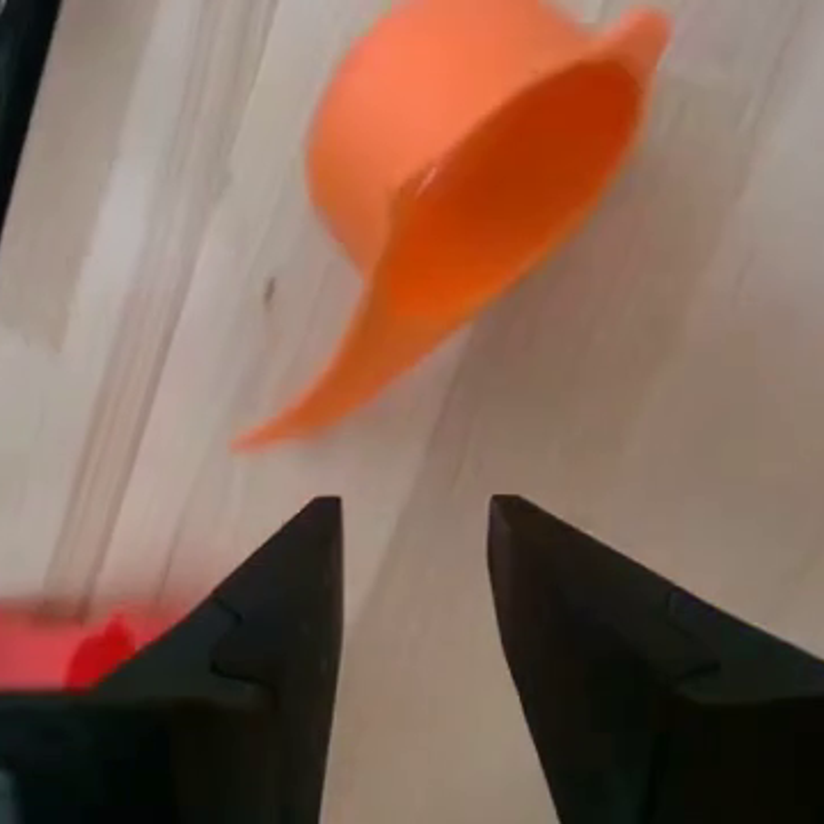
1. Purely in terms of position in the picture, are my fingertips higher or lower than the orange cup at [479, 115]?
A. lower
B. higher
A.
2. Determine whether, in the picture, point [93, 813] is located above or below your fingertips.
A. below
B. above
A.
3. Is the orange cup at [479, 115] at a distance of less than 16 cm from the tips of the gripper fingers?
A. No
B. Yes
B.
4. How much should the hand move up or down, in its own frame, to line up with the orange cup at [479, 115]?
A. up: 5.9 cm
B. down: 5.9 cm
A.
